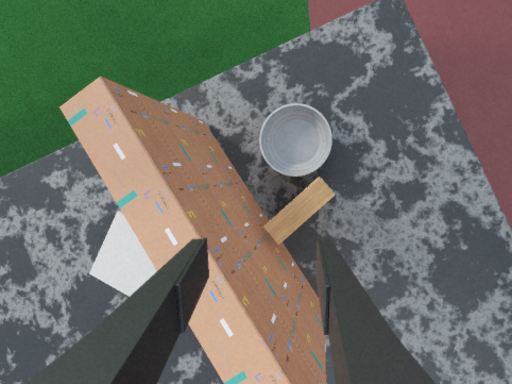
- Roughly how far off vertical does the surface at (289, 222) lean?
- 90°
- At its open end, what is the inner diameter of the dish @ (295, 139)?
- 6.8 centimetres
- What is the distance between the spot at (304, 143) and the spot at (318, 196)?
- 7.7 centimetres
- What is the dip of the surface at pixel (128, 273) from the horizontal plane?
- 0°
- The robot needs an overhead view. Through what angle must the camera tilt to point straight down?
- 13°
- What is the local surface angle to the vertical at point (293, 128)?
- 90°
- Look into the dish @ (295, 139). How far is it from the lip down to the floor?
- 1.8 centimetres
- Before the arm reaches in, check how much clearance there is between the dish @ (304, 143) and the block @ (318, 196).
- 0.7 centimetres
